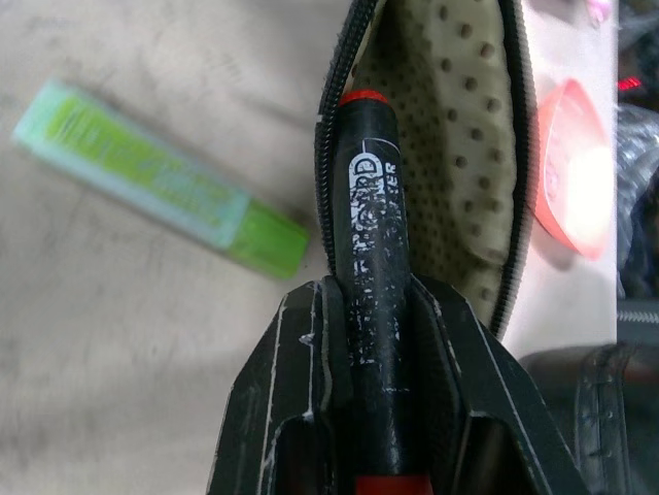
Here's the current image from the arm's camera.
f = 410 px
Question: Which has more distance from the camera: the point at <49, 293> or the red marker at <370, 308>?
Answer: The point at <49, 293> is deeper.

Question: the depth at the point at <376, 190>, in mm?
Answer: Roughly 95 millimeters from the viewpoint.

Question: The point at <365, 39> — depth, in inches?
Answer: Estimated at 3.9 inches.

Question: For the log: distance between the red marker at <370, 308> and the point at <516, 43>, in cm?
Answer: Approximately 7.0 centimeters.

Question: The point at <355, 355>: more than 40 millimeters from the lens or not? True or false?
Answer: True

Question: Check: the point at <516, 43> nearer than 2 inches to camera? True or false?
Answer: False

